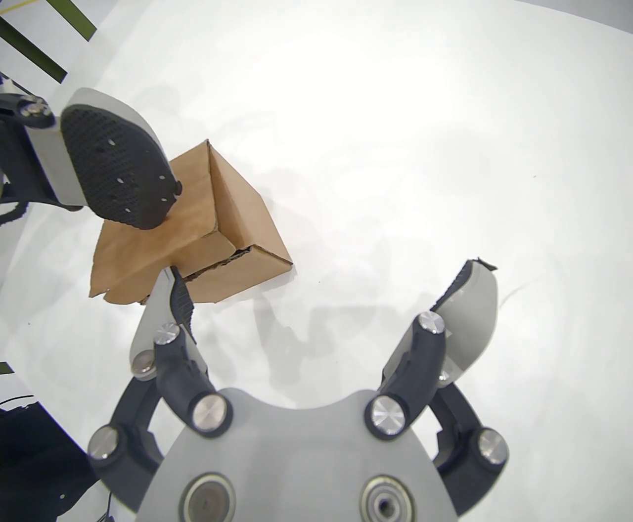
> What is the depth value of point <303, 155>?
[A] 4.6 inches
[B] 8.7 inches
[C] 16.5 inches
B
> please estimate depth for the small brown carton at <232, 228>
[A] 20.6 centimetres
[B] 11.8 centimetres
B
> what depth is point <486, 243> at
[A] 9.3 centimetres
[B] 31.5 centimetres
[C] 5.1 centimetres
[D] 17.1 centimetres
D
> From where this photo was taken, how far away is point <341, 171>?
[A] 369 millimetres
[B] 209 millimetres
B
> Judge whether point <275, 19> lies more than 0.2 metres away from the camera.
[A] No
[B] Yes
B
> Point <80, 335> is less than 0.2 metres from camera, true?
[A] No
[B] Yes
A
